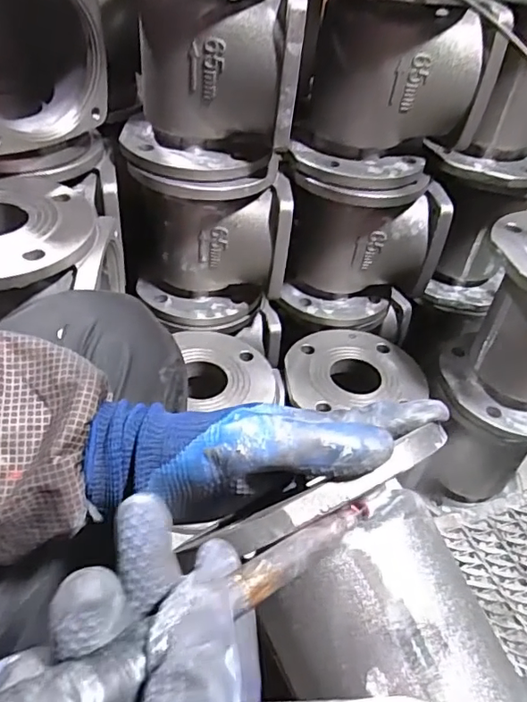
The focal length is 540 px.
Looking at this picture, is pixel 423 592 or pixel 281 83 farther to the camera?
pixel 281 83

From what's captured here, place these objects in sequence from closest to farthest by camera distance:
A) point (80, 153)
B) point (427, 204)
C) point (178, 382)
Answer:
point (178, 382) < point (80, 153) < point (427, 204)

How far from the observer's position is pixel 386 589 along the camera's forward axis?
0.277 m

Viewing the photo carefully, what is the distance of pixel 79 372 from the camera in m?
0.271

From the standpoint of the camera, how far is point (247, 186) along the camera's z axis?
598 mm

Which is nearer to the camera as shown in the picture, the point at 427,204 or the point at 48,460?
the point at 48,460

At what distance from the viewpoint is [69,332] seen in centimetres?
33.1

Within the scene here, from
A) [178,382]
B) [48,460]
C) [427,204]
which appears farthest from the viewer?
[427,204]

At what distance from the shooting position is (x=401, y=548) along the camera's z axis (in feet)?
0.941

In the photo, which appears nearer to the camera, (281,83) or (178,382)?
(178,382)

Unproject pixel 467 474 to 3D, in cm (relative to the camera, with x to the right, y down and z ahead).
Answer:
(26.4, 16.0, 70.5)

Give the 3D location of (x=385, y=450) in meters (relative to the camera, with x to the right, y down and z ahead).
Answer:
(0.058, 0.047, 0.258)

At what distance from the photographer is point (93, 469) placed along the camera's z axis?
26.6 cm

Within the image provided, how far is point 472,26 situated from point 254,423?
0.493m

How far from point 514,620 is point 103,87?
637 mm

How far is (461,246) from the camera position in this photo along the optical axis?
29.41 inches

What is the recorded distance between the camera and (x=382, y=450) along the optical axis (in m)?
0.257

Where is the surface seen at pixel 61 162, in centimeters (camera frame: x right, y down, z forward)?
(-21.5, -20.1, 57.9)

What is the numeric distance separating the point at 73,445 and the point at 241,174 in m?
0.420

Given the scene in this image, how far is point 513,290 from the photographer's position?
0.568 metres

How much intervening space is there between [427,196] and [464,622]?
512 mm

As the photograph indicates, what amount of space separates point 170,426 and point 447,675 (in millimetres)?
184
